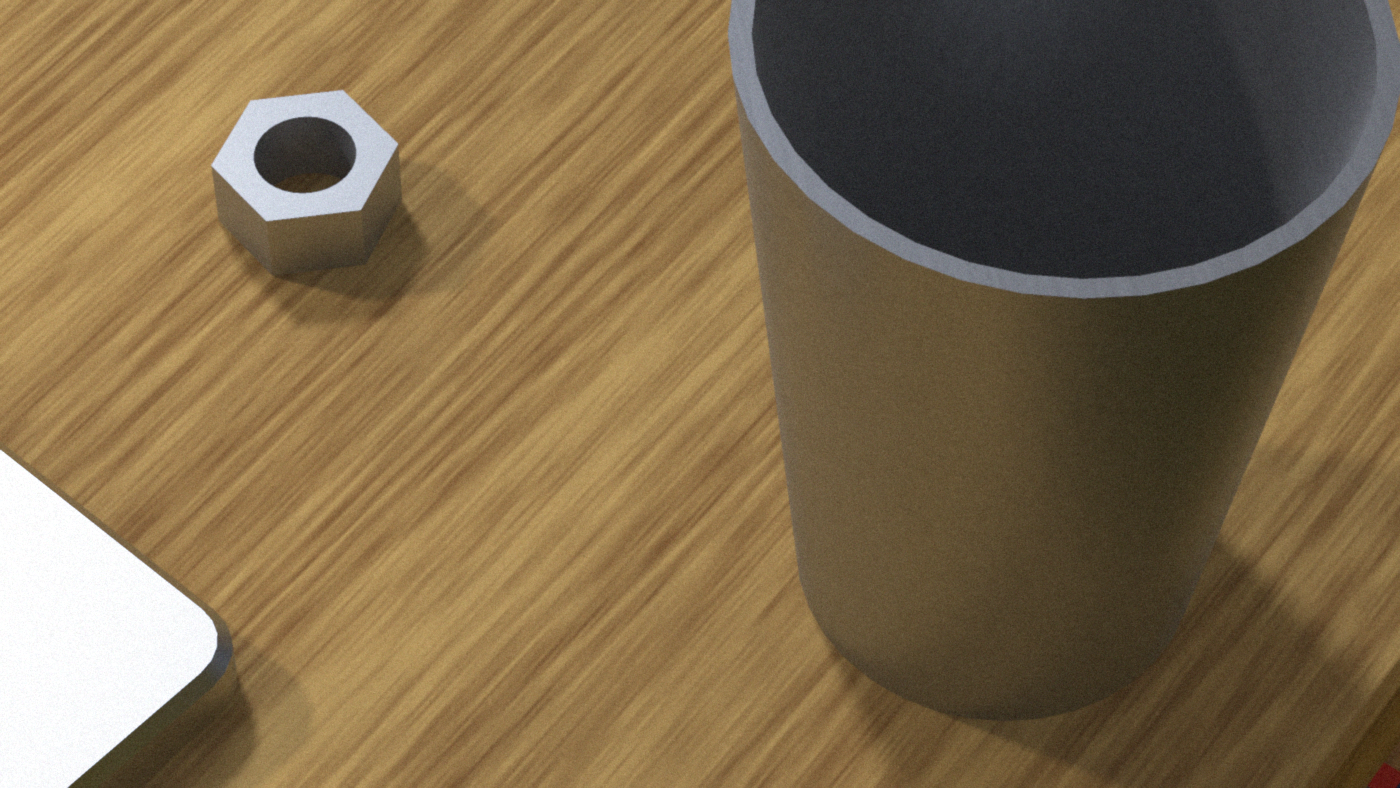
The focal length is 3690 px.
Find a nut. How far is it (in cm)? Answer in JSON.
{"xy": [298, 149], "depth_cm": 59.4}
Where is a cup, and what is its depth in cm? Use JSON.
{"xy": [1014, 405], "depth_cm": 46.2}
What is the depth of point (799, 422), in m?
0.501
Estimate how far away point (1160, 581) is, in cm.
51.3
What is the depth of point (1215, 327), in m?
0.453
